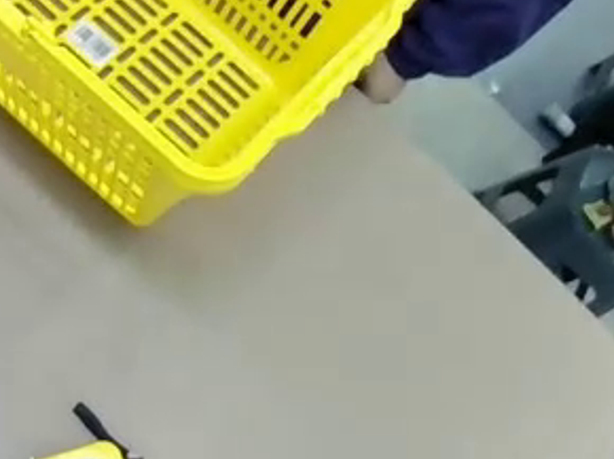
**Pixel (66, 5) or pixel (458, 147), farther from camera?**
Pixel (458, 147) is the more distant one.

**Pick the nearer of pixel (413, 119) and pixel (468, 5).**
Pixel (468, 5), it seems.

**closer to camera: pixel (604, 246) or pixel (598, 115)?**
pixel (604, 246)

